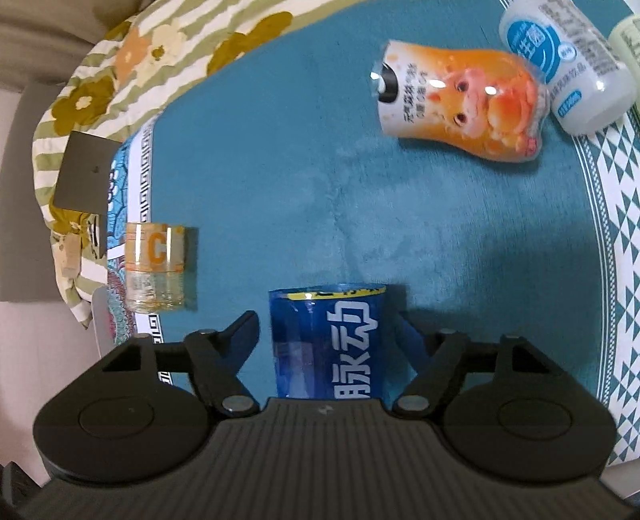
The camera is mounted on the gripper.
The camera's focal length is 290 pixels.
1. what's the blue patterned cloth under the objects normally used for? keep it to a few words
covering a table
2. Give the depth of the blue label at x=535, y=52 relative to the camera. (Unit: millimetres) Number only.
100
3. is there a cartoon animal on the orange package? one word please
yes
4. How far does the camera sit from the orange bottle at x=464, y=106 in millimetres? Number only.
114
5. Give me the range from the camera to the point at x=502, y=46. (Unit: millimetres) Number only.
145
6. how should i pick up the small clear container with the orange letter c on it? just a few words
gently, around its sides
